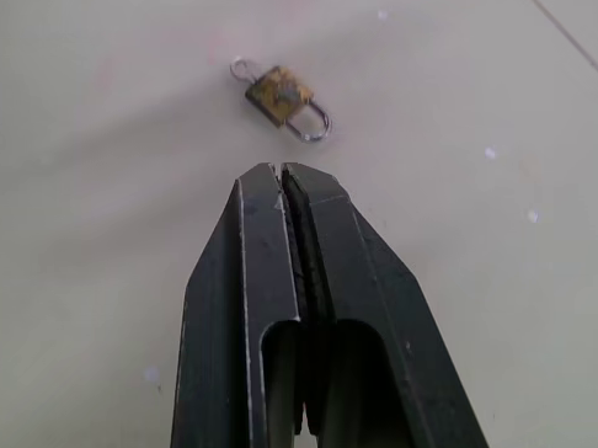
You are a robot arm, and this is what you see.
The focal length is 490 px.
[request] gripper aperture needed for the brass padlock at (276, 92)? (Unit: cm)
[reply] 2.3 cm
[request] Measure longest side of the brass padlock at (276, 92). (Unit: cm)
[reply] 5.6 cm
